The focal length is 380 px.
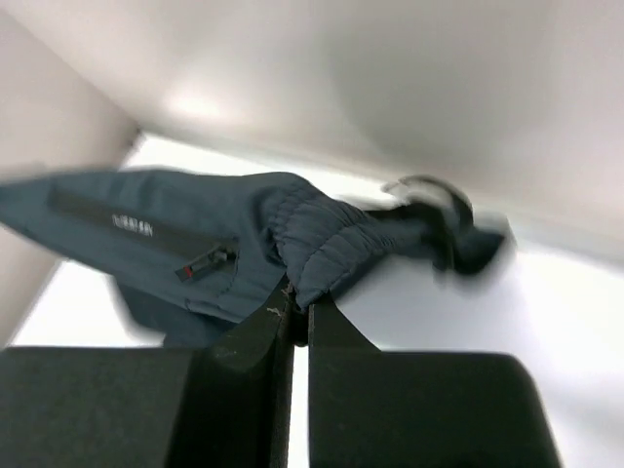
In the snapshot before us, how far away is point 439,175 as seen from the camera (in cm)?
43.6

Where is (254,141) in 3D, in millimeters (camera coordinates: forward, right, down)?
(597, -103, -139)

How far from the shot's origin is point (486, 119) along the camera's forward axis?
30.6 centimetres

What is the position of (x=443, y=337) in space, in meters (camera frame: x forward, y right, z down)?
(0.435, 0.140, 0.122)

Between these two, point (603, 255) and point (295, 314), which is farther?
point (603, 255)

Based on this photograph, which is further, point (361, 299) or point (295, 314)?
point (361, 299)

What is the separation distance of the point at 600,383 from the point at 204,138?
2.138ft

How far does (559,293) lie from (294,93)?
35.9cm

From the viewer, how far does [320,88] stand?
374 millimetres

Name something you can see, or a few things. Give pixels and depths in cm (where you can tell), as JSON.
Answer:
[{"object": "zipped pocket", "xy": [200, 261]}, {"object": "gathered waistband", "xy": [331, 244], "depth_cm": 14.1}]

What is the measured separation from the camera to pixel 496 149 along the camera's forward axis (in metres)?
0.339

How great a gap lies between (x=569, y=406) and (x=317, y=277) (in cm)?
38.2

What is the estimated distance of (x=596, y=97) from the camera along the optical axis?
24.1cm

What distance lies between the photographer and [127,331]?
0.584 metres

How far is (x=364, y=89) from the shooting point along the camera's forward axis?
1.125 feet

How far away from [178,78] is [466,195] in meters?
0.399

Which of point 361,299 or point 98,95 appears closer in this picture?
point 361,299

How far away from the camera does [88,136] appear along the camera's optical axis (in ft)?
2.373
